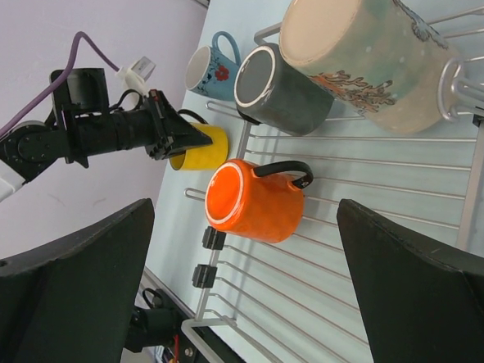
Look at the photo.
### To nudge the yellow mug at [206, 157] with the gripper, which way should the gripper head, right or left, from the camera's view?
left

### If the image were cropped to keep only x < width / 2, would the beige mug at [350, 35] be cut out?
yes

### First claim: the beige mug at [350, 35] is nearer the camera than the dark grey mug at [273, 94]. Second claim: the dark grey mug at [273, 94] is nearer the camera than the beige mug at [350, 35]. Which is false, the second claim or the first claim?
the second claim

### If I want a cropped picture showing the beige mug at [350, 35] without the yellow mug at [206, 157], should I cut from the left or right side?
left

